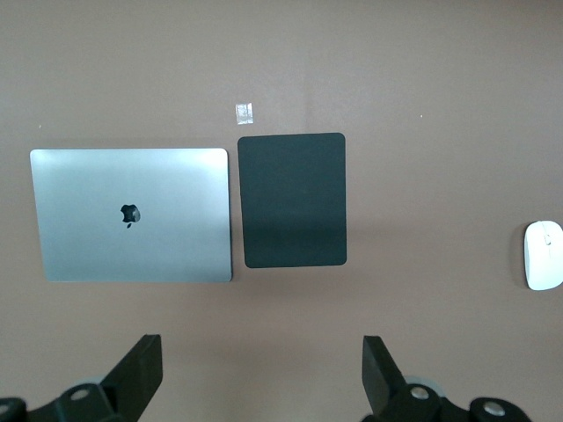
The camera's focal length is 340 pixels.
Which border of the image, right or left, is nearer to the silver laptop at pixel <126, 214>?
Options: left | right
Answer:
left
To guard the silver laptop at pixel <126, 214> against a sideways collision with the white mouse at pixel <544, 235>, on which side of the silver laptop at pixel <126, 214> should a bumper go, left or right?
Options: right | left
Answer:
right
Would swinging the camera right bring the white mouse at pixel <544, 235> closer to the middle of the image?
Options: yes | no
Answer:
yes
